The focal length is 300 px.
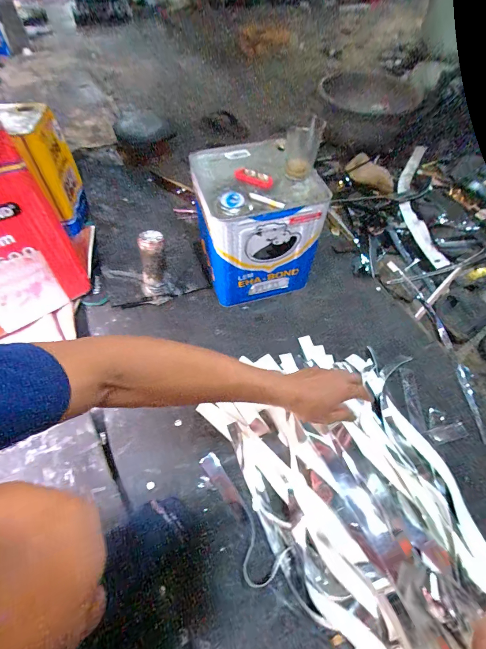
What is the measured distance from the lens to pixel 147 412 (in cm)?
59.4

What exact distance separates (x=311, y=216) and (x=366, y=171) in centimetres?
59.1

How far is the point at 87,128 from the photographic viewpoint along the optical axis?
128.0cm

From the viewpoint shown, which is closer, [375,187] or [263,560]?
[263,560]

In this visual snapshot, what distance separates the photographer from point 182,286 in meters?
0.723

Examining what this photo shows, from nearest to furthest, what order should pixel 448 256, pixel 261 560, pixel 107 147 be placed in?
pixel 261 560 → pixel 448 256 → pixel 107 147

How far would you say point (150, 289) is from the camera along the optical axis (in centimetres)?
69.2

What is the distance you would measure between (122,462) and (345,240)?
78.5 centimetres

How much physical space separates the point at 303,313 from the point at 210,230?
303 mm

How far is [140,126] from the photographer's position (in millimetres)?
1083

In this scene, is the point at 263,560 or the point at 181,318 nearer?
the point at 263,560

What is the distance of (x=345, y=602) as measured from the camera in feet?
1.433

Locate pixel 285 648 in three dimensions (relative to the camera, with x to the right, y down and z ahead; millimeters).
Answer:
(62, 469, 431)

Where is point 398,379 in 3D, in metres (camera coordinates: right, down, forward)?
(0.327, 0.115, 0.627)

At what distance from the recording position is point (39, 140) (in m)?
0.651

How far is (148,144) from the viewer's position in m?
1.021

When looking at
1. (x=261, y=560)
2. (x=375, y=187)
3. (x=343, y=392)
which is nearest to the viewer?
(x=343, y=392)

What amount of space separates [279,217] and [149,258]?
28.3cm

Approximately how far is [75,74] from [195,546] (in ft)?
6.810

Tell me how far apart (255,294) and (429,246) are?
0.537 meters

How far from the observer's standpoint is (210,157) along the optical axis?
0.617 meters

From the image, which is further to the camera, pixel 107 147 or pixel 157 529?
pixel 107 147

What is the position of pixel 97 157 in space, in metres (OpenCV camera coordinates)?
(-0.518, -0.593, 1.059)
